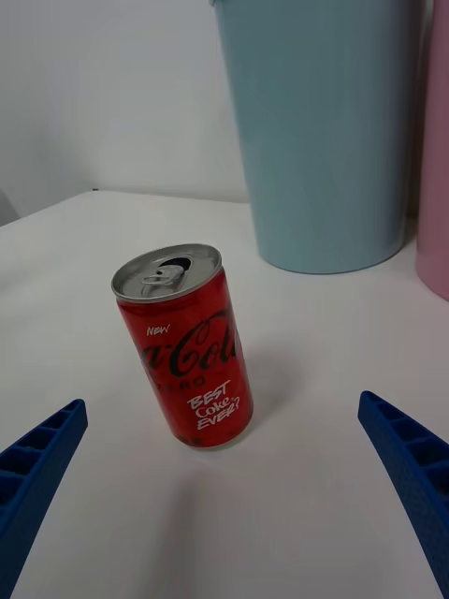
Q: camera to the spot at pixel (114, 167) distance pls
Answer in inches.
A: The camera sees the spot at pixel (114, 167) at a depth of 28.8 inches.
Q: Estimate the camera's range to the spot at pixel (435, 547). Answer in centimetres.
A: Measured from the camera, the spot at pixel (435, 547) is 8.5 centimetres away.
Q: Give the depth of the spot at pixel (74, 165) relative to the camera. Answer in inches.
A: Measured from the camera, the spot at pixel (74, 165) is 32.8 inches away.
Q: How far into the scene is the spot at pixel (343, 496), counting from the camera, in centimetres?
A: The depth of the spot at pixel (343, 496) is 16.9 centimetres.
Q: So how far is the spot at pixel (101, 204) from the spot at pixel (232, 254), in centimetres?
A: The distance separating the spot at pixel (101, 204) and the spot at pixel (232, 254) is roughly 40.6 centimetres.
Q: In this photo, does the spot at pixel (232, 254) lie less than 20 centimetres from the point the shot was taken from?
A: no
